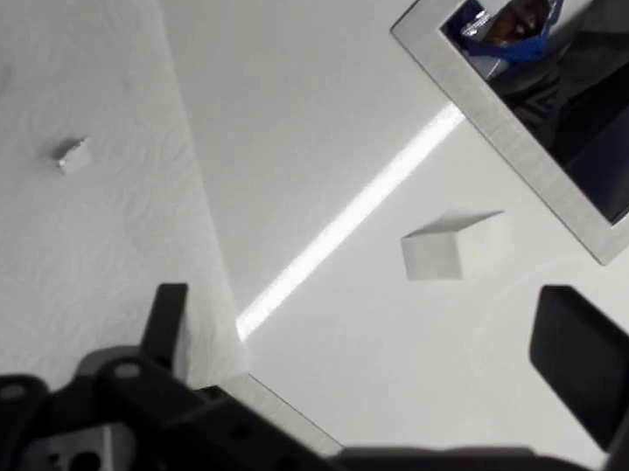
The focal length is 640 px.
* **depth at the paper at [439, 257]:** 0.367 meters.
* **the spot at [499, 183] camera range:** 0.362 meters.
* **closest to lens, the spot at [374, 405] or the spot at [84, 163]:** The spot at [84, 163].
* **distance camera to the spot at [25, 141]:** 0.298 meters.
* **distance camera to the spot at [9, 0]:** 0.277 meters.
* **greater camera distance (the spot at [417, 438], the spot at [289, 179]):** The spot at [417, 438].
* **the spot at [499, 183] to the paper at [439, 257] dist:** 0.050 meters.
